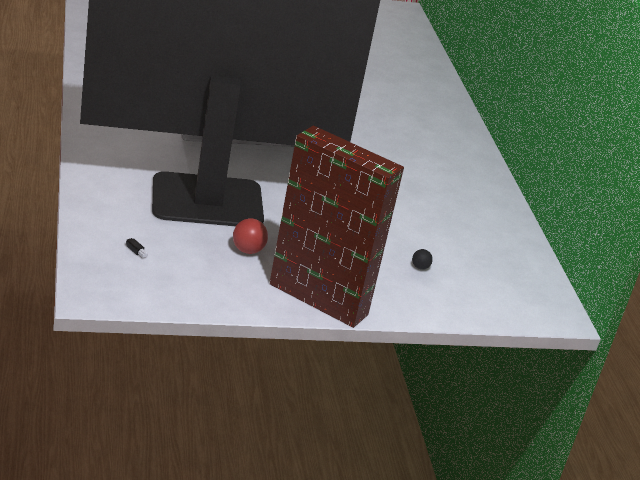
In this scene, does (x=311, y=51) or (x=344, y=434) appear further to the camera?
(x=344, y=434)

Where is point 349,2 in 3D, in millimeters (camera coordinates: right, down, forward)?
(54, -434, 2229)

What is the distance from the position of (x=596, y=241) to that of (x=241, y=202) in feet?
2.291

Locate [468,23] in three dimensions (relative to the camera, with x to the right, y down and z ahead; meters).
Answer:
(0.377, -0.550, 3.100)

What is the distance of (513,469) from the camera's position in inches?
104.57

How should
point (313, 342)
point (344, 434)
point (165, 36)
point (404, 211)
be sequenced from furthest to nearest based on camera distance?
1. point (313, 342)
2. point (344, 434)
3. point (404, 211)
4. point (165, 36)

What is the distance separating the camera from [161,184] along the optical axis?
2.447m

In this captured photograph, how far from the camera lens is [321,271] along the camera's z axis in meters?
2.163

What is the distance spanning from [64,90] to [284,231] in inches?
32.06

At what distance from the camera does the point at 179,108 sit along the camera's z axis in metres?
2.316

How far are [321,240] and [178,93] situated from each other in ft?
1.376

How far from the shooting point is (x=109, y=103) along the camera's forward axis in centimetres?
229.6

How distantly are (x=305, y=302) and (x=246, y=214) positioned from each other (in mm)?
282

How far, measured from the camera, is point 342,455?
3.165 metres

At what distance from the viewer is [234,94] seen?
2282 millimetres

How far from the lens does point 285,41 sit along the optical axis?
7.415ft
